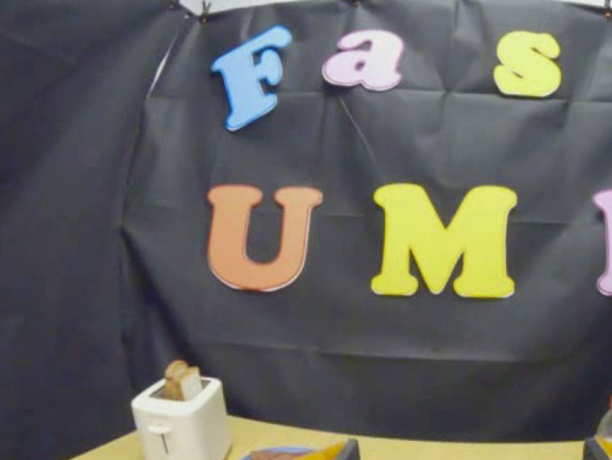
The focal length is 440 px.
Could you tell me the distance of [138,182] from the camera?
128.8cm

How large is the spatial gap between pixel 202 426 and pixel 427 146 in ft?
2.938

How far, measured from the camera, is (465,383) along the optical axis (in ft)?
3.169

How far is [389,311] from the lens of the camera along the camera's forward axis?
1.058m

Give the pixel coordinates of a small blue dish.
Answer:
[272, 459]

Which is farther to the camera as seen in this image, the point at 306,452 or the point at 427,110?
the point at 427,110

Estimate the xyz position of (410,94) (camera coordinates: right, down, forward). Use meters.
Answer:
(0.258, -0.423, 1.133)

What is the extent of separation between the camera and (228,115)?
1291mm

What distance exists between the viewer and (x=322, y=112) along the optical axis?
1.199 metres

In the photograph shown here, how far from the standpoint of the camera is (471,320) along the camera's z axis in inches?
39.18

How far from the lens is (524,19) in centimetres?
107.2

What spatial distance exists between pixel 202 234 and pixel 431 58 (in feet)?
2.763

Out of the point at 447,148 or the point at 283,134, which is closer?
the point at 447,148

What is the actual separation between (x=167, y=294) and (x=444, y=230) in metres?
0.787

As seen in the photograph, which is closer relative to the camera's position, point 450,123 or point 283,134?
point 450,123

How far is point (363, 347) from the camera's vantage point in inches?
41.76

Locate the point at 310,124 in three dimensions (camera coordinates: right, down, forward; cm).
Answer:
(-0.4, -32.7, 120.3)

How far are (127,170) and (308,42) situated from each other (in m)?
0.700

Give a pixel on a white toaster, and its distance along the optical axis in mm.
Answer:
(182,430), 636 mm
